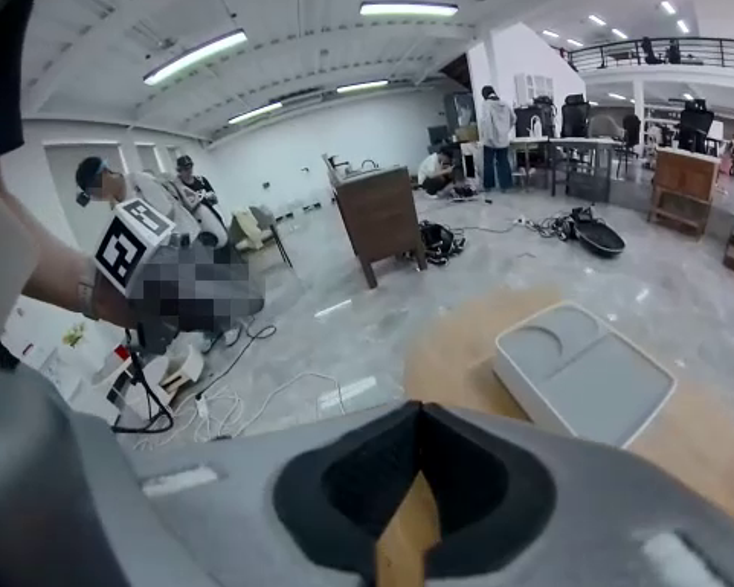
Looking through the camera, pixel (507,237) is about 1812 millimeters away.
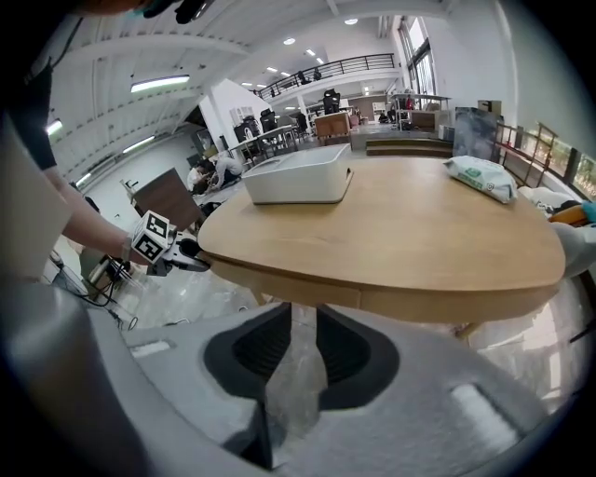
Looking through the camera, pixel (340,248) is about 195 millimeters away.
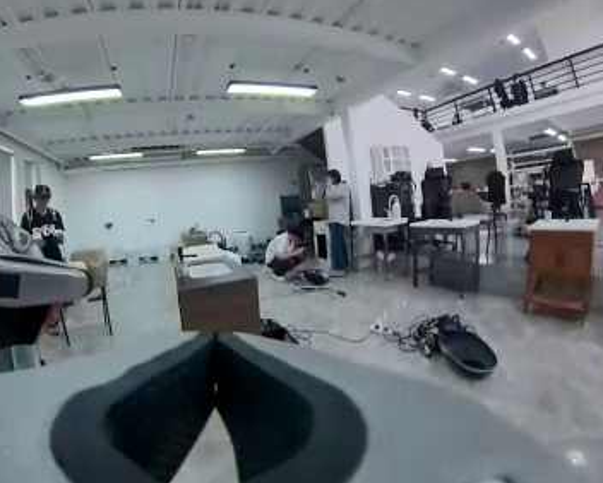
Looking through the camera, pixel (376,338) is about 2327 millimeters away.
